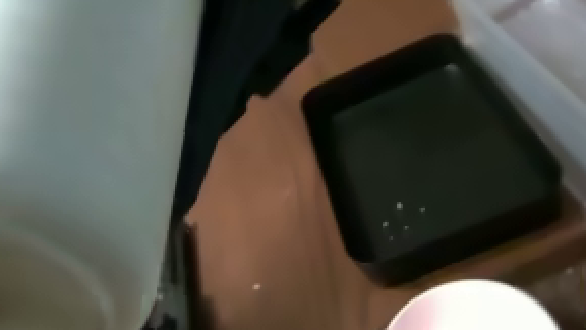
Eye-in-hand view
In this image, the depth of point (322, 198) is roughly 67 cm.
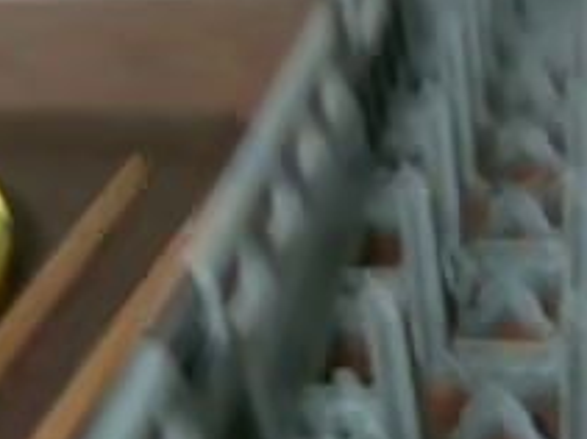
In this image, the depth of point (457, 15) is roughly 48 cm.
